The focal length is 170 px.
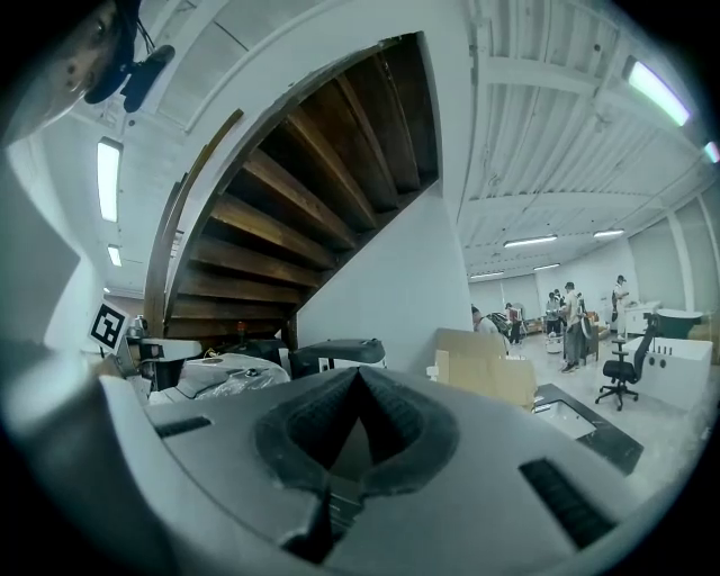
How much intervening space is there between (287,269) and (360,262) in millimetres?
668

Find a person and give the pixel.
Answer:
(567, 320)

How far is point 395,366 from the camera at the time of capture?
1412 millimetres

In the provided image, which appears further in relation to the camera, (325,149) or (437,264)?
(437,264)

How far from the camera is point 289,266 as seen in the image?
135.8cm

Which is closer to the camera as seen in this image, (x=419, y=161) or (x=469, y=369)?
(x=469, y=369)

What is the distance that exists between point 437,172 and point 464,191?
318 millimetres

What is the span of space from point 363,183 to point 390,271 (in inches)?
29.98

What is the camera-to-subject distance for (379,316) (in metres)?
1.504

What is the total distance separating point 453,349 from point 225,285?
1745mm

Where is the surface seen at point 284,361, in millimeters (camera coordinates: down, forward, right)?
(728, 1492, -718)

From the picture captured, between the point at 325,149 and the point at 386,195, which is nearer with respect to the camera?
the point at 325,149

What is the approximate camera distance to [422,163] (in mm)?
1242

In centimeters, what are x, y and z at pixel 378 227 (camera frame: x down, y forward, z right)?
(-54.9, 152.0, 19.1)

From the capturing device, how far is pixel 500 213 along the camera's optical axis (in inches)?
76.24

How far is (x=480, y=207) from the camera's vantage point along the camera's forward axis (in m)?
1.882

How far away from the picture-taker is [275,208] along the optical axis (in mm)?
885

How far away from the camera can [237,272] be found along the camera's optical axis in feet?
3.412
